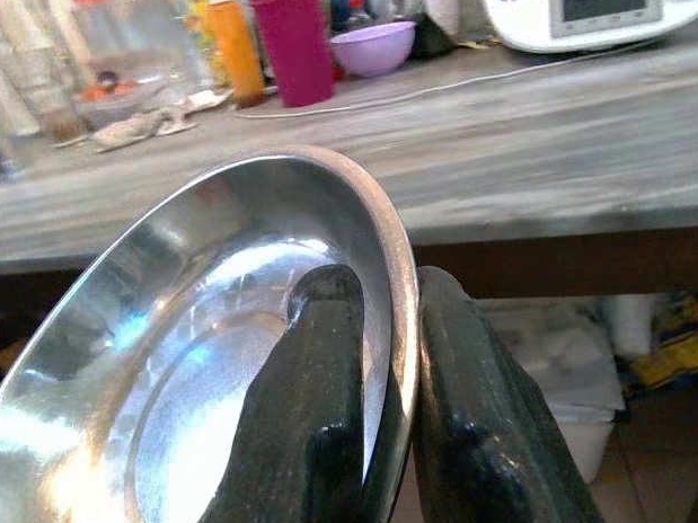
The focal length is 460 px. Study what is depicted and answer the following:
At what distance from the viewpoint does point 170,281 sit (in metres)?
0.178

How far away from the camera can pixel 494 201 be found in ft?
0.934

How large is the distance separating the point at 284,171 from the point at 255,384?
0.092m

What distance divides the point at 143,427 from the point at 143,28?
93.4cm

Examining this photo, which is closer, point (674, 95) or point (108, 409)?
point (108, 409)

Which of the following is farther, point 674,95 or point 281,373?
point 674,95

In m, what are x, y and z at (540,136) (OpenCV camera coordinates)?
(0.151, -0.098, 0.356)

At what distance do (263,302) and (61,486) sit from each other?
8.9 cm

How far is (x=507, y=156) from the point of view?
33.8 cm

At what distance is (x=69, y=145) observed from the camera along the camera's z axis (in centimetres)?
75.8

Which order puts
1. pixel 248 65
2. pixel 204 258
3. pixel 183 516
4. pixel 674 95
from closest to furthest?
1. pixel 183 516
2. pixel 204 258
3. pixel 674 95
4. pixel 248 65

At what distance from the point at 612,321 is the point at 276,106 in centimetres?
65.7

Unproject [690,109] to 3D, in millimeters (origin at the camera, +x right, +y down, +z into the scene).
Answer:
(260, -115, 344)

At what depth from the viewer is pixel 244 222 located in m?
0.170

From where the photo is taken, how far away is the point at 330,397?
0.062 meters

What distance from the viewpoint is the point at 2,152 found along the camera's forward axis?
68.7cm

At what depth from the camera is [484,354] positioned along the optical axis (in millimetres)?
67

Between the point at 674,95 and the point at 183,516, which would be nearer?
the point at 183,516

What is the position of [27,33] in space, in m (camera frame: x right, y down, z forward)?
(-0.656, -0.466, 0.929)

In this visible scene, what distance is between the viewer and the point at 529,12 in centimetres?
54.4

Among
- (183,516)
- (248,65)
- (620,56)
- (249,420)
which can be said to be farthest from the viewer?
(248,65)

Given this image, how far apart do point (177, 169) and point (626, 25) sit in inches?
20.77

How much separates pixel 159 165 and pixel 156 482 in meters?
0.460
